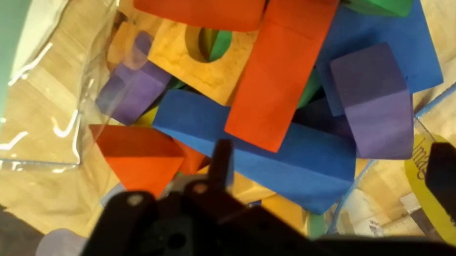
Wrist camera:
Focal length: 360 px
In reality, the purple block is 4cm wide.
